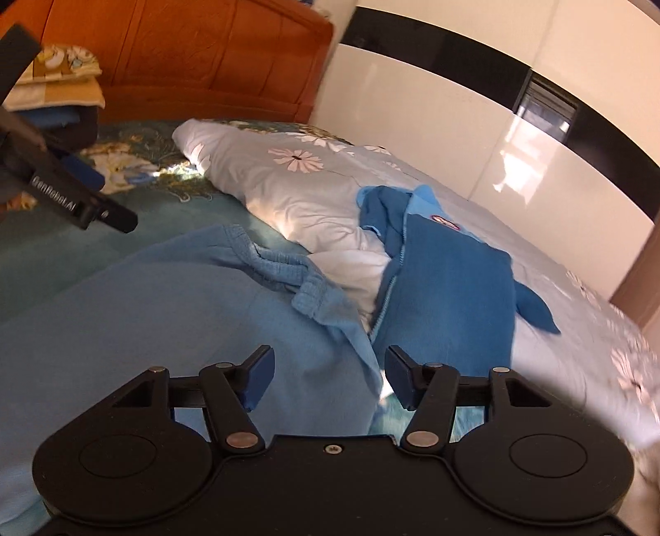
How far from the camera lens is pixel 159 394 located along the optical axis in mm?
67

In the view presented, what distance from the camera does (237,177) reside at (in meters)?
0.512

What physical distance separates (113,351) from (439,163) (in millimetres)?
1614

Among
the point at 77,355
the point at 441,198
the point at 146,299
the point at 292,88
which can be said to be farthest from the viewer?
the point at 292,88

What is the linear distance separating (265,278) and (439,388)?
0.926 ft

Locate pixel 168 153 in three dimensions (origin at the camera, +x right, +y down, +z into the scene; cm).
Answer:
(-39.0, -28.4, 60.1)

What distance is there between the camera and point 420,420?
0.062 meters

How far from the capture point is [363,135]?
1605mm

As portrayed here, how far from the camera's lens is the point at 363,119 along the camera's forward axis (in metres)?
1.571

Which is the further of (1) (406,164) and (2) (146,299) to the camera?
(1) (406,164)

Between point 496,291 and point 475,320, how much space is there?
6.7cm

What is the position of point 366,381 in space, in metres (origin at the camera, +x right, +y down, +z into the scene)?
(0.026, 0.087, 0.243)

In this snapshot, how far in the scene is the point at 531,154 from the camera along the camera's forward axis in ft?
4.070

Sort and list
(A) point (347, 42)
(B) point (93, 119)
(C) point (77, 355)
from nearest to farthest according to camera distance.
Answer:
(C) point (77, 355), (B) point (93, 119), (A) point (347, 42)

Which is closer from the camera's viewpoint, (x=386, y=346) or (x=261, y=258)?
(x=386, y=346)

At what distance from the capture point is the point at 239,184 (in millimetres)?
509

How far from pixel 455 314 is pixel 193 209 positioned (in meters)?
0.414

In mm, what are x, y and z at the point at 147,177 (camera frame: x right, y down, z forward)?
(-355, -186, 483)

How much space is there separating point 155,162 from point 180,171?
73 mm

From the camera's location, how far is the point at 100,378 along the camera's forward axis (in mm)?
186

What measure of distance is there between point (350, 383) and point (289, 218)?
31.1 cm

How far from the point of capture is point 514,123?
1227mm

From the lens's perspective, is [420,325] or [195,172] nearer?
[420,325]
